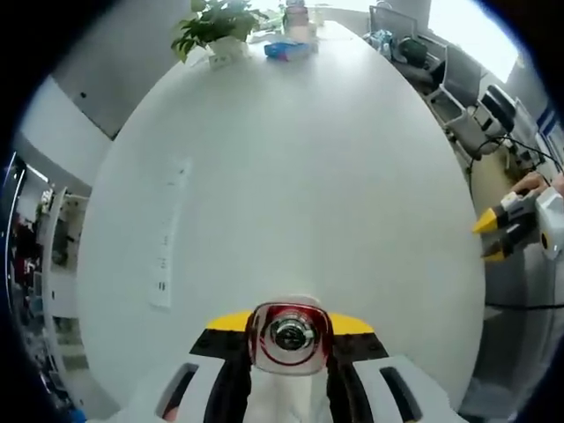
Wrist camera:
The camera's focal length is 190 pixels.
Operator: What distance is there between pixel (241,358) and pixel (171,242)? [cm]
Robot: 29.6 centimetres.
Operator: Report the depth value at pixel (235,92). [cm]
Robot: 38.7 centimetres.
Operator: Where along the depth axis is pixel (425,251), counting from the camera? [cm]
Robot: 22.9 centimetres.
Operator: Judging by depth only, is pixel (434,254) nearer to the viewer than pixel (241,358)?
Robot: No.
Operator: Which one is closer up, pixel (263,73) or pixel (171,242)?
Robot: Pixel (171,242).
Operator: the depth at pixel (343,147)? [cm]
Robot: 29.3 centimetres.
